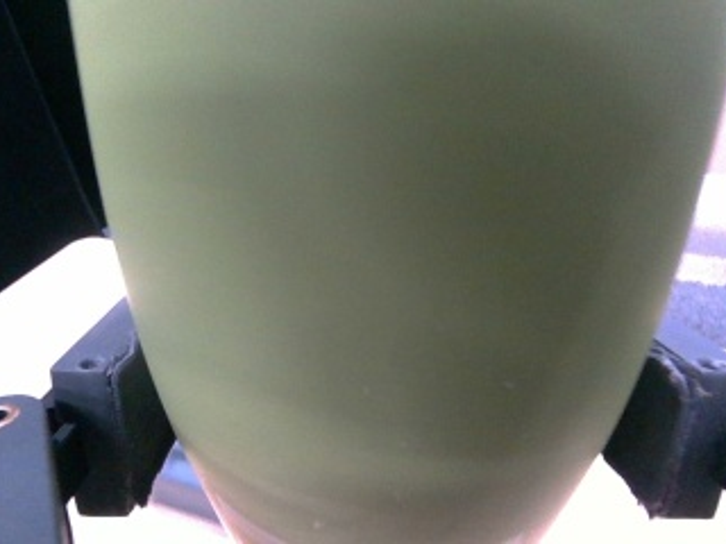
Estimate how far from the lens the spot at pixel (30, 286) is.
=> 20.0 inches.
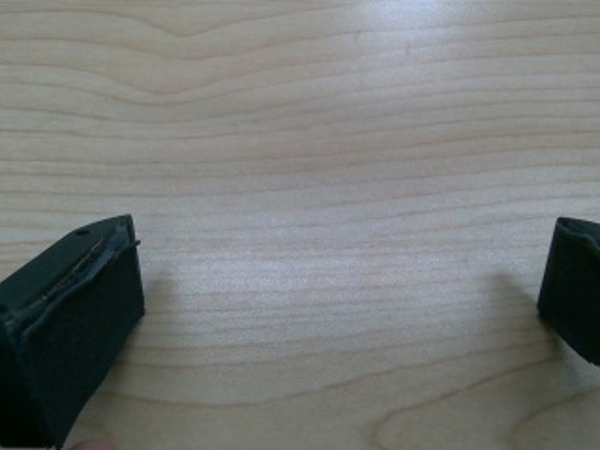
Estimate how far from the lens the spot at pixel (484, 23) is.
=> 6.8 inches.
